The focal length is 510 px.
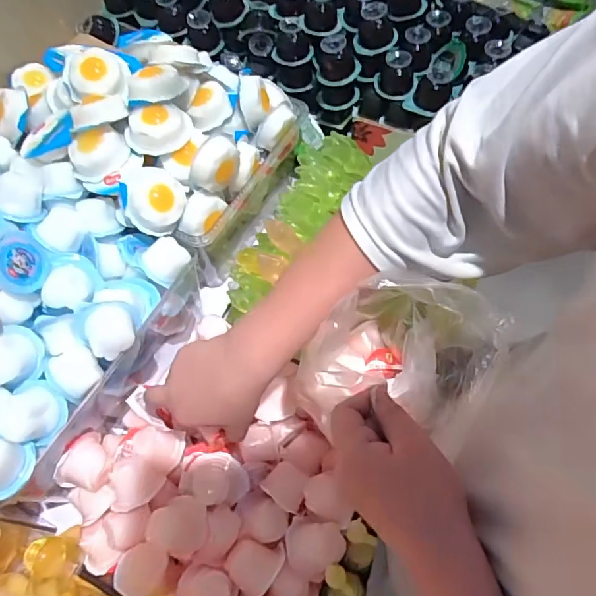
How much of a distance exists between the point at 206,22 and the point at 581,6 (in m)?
0.644

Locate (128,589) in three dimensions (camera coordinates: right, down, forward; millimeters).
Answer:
(-163, 280, 485)

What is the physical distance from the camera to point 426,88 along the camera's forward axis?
632 millimetres

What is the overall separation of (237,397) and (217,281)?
0.284 metres

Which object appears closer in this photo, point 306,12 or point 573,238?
point 573,238

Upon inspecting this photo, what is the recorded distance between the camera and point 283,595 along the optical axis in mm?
480

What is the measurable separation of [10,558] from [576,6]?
44.64 inches

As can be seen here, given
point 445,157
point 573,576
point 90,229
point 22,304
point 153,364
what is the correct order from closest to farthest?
point 573,576 → point 445,157 → point 22,304 → point 90,229 → point 153,364

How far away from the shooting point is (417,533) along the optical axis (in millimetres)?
321

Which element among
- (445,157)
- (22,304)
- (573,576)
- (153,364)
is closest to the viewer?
(573,576)

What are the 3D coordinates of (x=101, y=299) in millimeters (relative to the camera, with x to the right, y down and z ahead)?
(-190, 2, 490)

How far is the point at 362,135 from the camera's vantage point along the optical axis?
2.328ft

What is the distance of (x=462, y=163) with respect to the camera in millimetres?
347

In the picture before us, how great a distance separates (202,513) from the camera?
1.601 ft

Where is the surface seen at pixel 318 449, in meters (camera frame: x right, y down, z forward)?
(0.022, 0.169, 0.564)

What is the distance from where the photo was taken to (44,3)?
0.684m

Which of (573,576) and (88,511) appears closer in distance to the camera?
(573,576)

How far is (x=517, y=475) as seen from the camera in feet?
0.999

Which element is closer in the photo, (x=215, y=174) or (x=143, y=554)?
(x=143, y=554)

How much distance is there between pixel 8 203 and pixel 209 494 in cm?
36.1

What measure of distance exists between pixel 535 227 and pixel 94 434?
1.499ft

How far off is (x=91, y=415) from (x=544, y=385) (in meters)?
0.445

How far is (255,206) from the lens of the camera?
679mm
